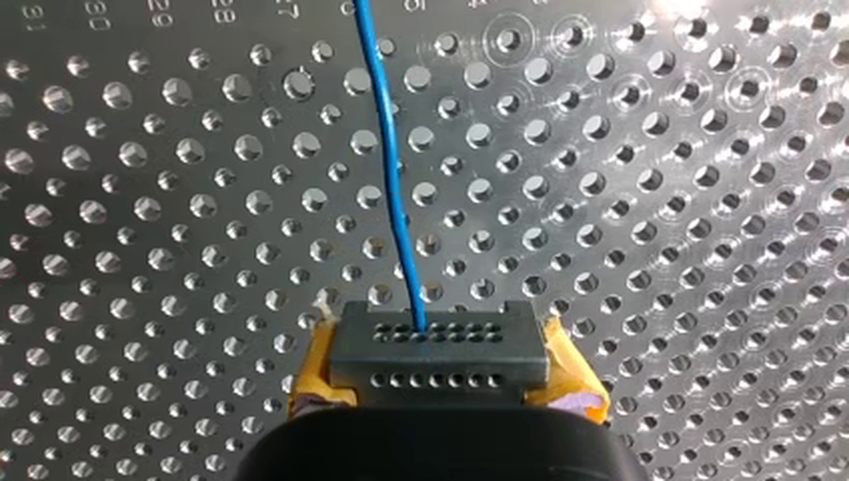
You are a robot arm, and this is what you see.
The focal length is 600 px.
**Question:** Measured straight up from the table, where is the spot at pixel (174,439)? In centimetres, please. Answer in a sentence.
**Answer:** Relative to the table, the height of the spot at pixel (174,439) is 0.0 centimetres.

